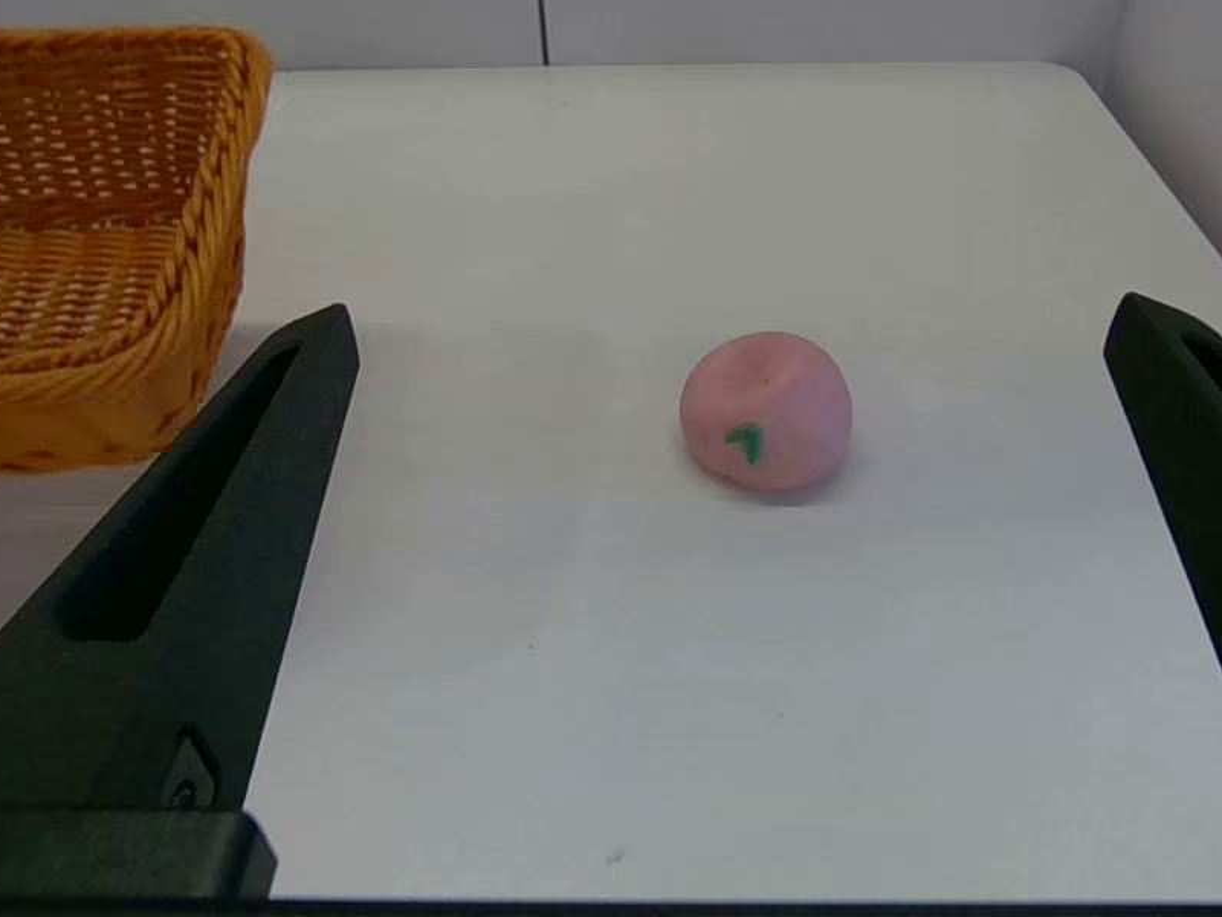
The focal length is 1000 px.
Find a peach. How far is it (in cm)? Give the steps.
Pixel: (766, 410)
Endpoints: (678, 415), (853, 415)
Apparent size = 853 - 678 = 175 px
Actual size: about 6.3 cm
Distance = focal length * actual size / apparent size = 1000 * 6.3 / 175 = 36.0 cm
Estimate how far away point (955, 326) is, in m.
0.45
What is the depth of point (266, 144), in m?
0.58
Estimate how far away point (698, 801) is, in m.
0.29
